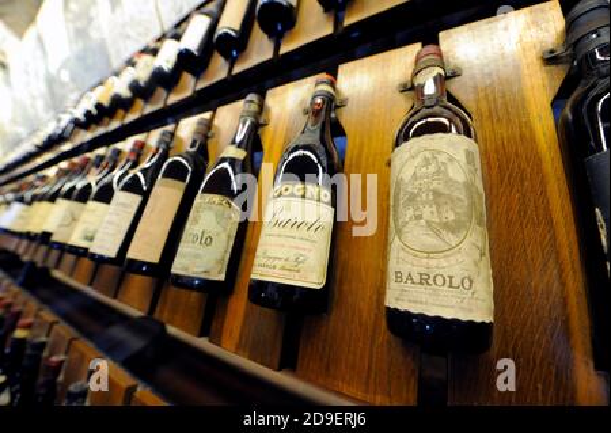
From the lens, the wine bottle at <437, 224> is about 25.6 cm away.
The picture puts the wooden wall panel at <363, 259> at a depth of 34.1 cm.
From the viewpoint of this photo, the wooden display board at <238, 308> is 39.4 cm away.
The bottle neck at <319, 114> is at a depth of 42.7 cm.
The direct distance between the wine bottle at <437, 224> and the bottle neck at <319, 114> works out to 24.2 cm.
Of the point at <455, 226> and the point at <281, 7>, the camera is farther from the point at <281, 7>.
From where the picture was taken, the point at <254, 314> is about 37.8 cm away.
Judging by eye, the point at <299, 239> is 30.0 cm from the camera.
